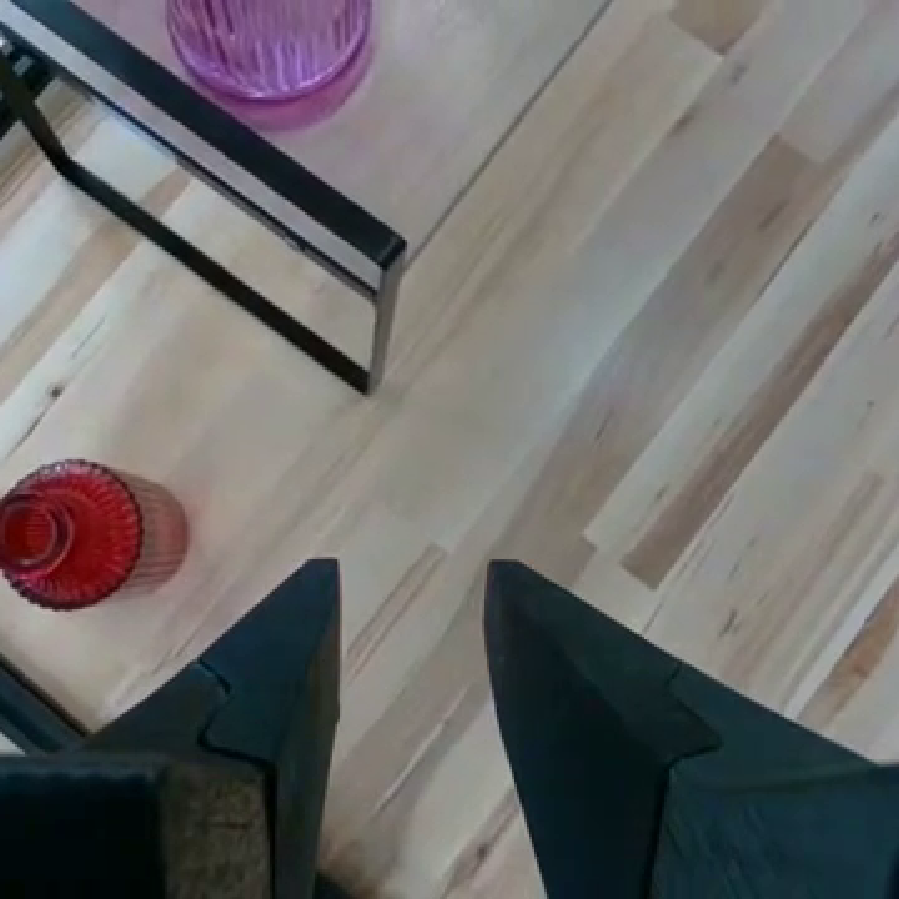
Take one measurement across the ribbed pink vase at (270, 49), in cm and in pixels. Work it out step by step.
True size: about 5.5 cm
Edges: (178, 49), (358, 49)
Size in the image = 358 - 178 = 180 px
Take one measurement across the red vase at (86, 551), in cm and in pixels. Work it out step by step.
True size: about 5.4 cm
Edges: (86, 463), (86, 605)
Size in the image = 605 - 463 = 142 px
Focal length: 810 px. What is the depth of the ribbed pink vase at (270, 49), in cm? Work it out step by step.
Depth = focal length * true size / size in the image = 810 * 5.5 / 180 = 24.8 cm
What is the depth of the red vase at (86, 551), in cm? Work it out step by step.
Depth = focal length * true size / size in the image = 810 * 5.4 / 142 = 30.8 cm
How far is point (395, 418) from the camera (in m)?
0.40
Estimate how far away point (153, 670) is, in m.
0.39
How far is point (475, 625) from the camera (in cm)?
39.0
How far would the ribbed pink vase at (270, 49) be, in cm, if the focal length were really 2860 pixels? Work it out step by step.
Depth = focal length * true size / size in the image = 2860 * 5.5 / 180 = 87.4 cm
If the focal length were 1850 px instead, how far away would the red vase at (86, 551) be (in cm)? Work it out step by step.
Depth = focal length * true size / size in the image = 1850 * 5.4 / 142 = 70.4 cm
